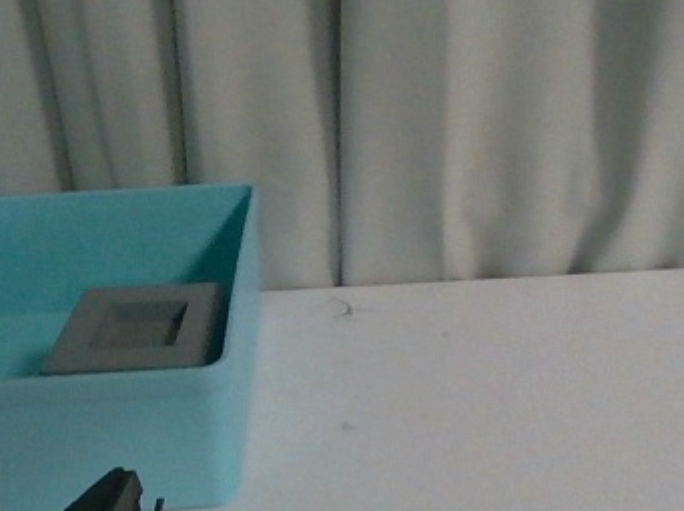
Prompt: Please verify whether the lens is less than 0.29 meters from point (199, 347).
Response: no

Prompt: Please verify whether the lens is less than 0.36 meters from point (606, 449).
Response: no

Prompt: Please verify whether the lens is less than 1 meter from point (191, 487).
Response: yes

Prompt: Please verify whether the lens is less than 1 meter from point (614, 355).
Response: yes

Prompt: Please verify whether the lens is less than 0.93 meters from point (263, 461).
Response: yes

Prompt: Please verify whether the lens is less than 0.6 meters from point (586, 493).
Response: yes

